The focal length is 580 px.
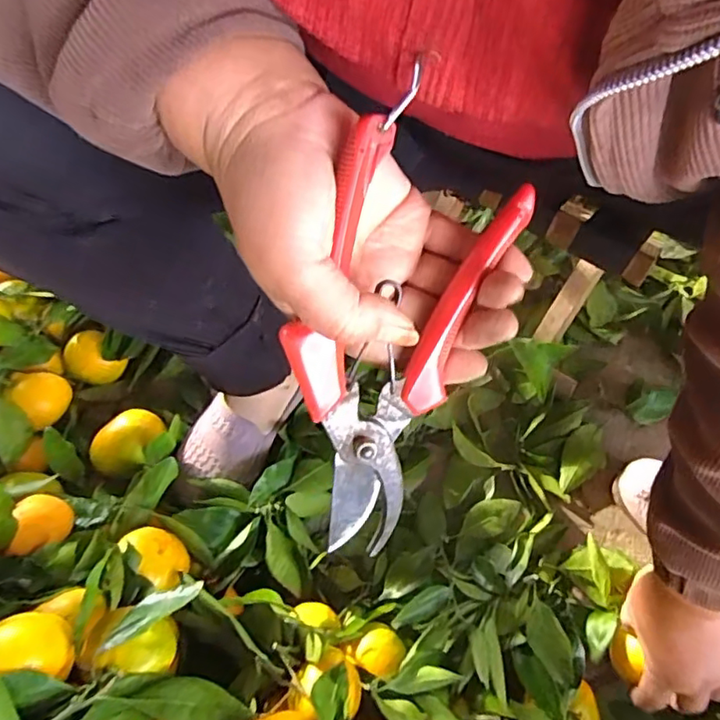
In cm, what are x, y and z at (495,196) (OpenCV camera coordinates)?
(11.7, -13.7, 47.4)

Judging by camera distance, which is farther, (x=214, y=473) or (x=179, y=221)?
(x=214, y=473)

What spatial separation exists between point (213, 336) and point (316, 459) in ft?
0.561

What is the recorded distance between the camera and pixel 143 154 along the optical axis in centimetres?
24.7

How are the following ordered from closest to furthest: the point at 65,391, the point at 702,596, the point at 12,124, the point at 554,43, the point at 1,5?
1. the point at 554,43
2. the point at 1,5
3. the point at 12,124
4. the point at 702,596
5. the point at 65,391

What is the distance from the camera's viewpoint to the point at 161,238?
1.243 feet

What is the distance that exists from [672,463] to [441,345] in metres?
0.214

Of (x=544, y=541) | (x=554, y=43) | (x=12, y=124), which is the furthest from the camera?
(x=544, y=541)

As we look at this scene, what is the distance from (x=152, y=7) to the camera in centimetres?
20.7

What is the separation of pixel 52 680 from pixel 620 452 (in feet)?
1.705

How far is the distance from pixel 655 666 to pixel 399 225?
0.385 m

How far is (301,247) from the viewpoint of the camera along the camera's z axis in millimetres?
210

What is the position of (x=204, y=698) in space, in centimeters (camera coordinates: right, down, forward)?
(-9.9, 22.6, 41.2)

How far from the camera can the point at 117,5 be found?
0.681ft

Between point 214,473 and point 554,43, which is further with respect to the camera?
point 214,473

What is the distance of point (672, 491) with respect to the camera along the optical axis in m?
0.346

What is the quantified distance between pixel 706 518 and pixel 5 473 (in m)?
0.602

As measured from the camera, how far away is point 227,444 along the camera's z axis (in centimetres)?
57.8

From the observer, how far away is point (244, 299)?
0.499m

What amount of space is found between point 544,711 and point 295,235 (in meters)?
0.446

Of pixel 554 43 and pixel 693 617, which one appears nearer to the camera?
pixel 554 43

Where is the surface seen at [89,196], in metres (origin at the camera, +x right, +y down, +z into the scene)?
(-0.139, -0.086, 0.324)

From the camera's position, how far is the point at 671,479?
35.1cm
